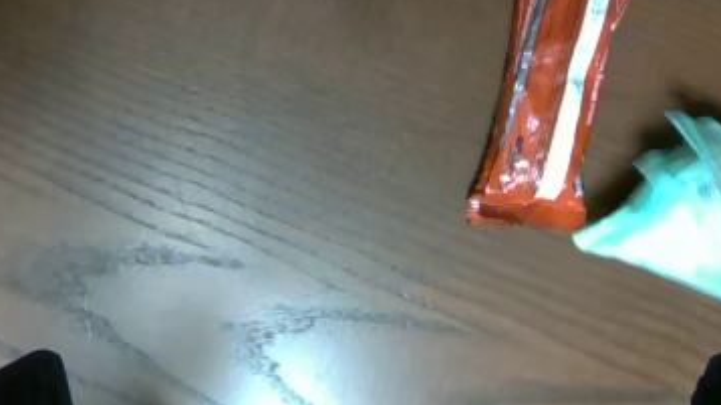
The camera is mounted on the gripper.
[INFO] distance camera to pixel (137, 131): 280 millimeters.
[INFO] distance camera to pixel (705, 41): 278 millimeters.
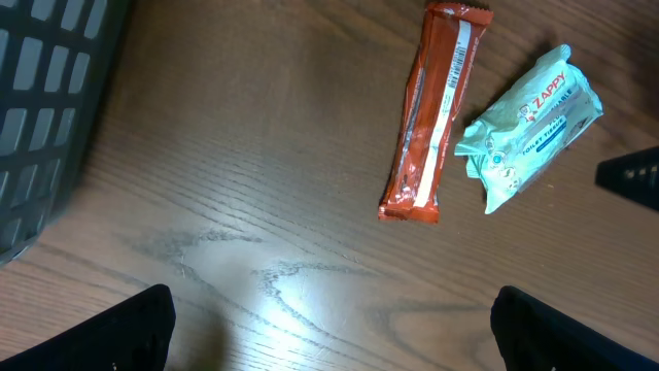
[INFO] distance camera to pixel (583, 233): 311 millimeters.
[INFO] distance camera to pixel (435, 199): 274 millimeters.
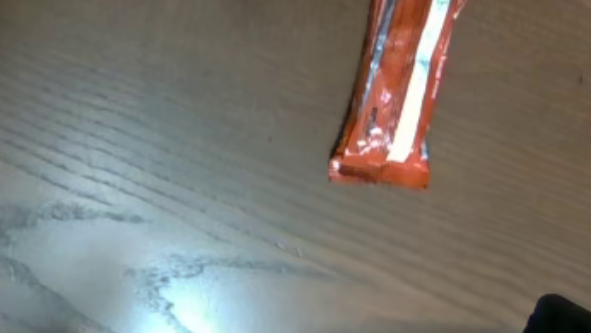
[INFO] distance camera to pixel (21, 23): 257 millimeters.
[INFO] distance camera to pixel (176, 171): 286 millimeters.
